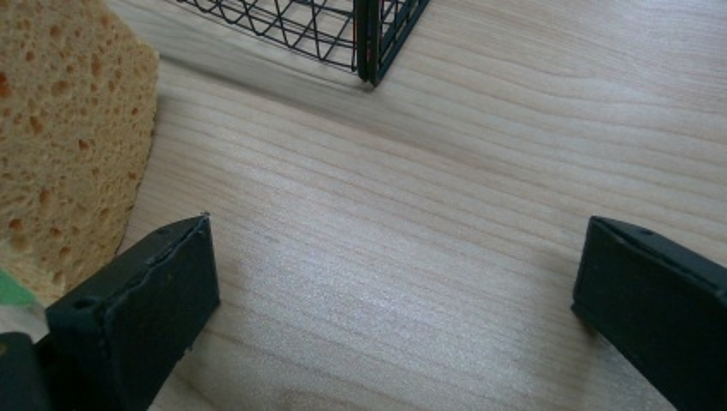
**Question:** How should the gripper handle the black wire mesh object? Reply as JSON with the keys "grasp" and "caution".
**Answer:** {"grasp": "pinch a sturdy part of the frame", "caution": "avoid bending the thin wires"}

**Question:** Estimate the distance that separates the sponge seen at (x=67, y=129) and point (x=343, y=365). Answer in centimetres. A rough figure will do.
**Answer:** It's about 8 centimeters.

**Question:** What's the z-distance of the sponge seen at (x=67, y=129) from the camera in centimetres? A rough figure will do.
**Answer:** Maybe 8 centimeters.

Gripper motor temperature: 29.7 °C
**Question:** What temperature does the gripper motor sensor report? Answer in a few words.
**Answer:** 29.7 °C

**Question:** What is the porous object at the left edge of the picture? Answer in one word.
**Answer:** Sponge

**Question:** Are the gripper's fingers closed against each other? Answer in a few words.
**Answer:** No, they are apart.

**Question:** For my depth test, please say which of point (x=499, y=314) and point (x=230, y=40) is the farther object.
**Answer:** That's point (x=230, y=40).

**Question:** Give the depth of point (x=635, y=350) relative to the camera. Answer in centimetres. A rough figure will do.
**Answer:** Roughly 7 centimeters.

